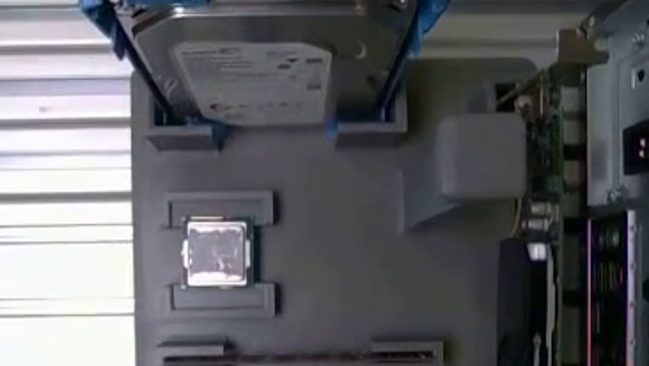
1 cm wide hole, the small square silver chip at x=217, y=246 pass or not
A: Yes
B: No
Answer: B
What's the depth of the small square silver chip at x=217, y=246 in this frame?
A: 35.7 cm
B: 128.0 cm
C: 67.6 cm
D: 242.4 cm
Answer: A
